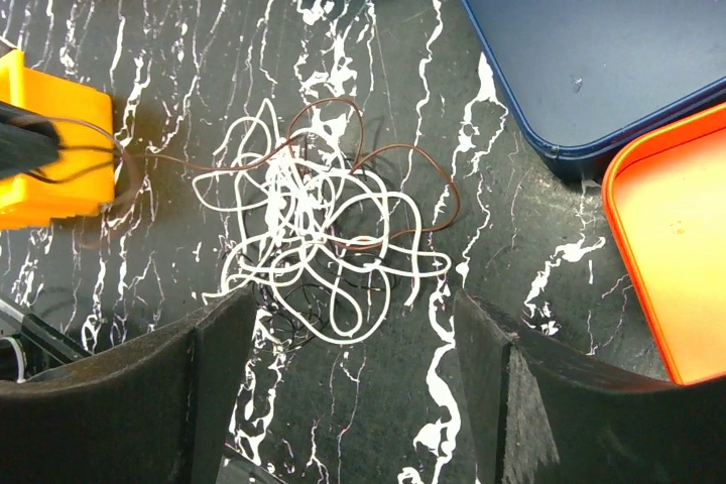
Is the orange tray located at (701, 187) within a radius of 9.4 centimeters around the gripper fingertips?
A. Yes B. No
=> B
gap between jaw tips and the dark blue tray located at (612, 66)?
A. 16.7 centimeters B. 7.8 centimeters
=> A
